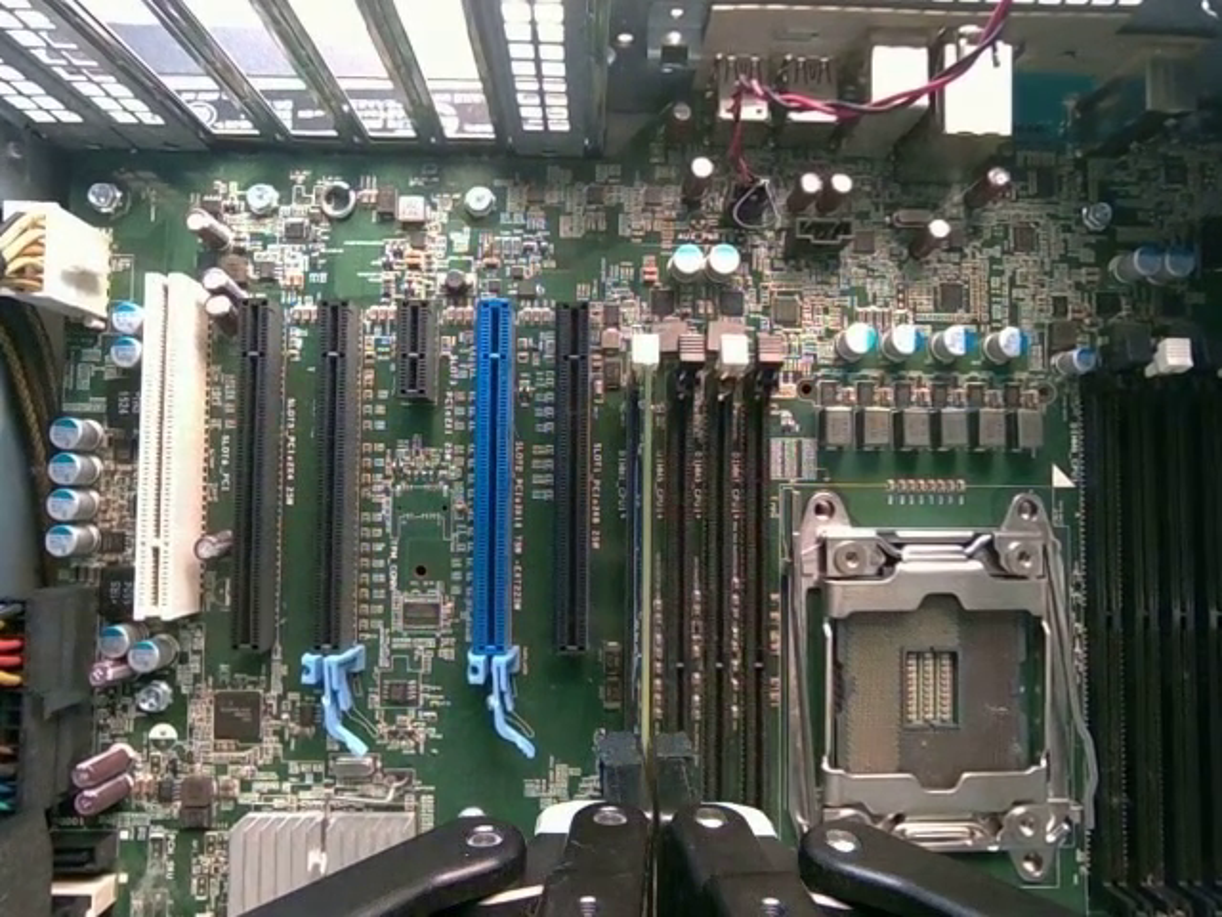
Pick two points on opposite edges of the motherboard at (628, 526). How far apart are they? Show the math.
Real size ~ 27.6 cm
Edge pixels: (54, 529), (1085, 524)
Size in pixels = sqrt((1085 - 54)**2 + (529 - 524)**2) = 1031 px
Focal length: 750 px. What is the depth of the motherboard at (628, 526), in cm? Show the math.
Distance from the camera = focal length * real size / size in pixels = 750 * 27.6 / 1031 = 20.1 cm
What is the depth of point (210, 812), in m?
0.195
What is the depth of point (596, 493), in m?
0.203
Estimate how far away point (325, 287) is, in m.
0.204
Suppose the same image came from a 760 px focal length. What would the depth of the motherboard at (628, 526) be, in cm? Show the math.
Distance from the camera = focal length * real size / size in pixels = 760 * 27.6 / 1031 = 20.3 cm
